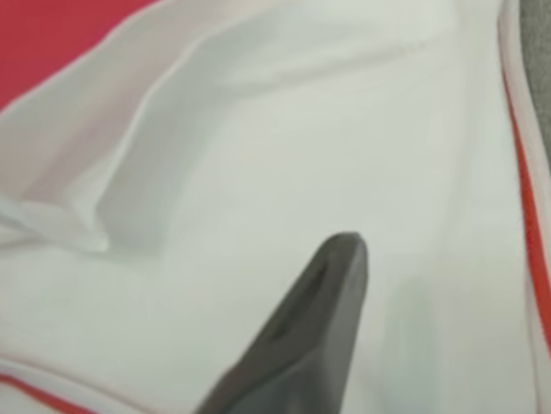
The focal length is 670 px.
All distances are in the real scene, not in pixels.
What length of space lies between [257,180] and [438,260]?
43mm

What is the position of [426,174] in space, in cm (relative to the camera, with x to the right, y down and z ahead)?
(3.0, -0.7, 13.3)

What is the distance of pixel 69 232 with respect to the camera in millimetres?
152

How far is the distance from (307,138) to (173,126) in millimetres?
28

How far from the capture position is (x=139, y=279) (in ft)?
0.507

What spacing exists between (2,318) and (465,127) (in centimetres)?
10.8

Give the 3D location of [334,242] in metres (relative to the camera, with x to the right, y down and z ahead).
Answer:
(0.009, 0.005, 0.102)

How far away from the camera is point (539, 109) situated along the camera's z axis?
0.130 m

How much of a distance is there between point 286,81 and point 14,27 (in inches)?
2.88

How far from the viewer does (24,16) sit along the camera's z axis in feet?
0.591

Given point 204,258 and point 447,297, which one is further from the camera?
point 204,258

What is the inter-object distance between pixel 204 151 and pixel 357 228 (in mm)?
38

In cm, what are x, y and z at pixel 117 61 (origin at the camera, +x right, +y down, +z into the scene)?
(-3.1, -3.0, 15.0)

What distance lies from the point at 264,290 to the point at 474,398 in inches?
1.92

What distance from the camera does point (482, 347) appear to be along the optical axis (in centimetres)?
12.3

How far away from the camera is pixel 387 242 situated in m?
0.135

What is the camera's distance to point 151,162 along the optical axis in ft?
0.501

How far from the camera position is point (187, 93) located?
150 mm

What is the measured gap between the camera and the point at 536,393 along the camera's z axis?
11.9 centimetres
